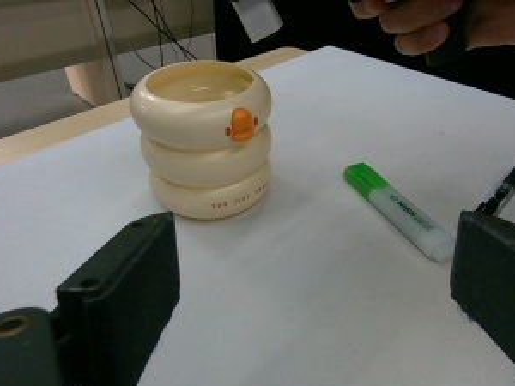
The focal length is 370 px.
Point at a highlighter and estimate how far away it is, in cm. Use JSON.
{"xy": [426, 235], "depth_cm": 27.6}
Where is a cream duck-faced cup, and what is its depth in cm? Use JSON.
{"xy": [227, 167], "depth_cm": 26.9}
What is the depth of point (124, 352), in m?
0.07
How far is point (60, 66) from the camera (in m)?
1.51
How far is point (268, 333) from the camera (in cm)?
22.6
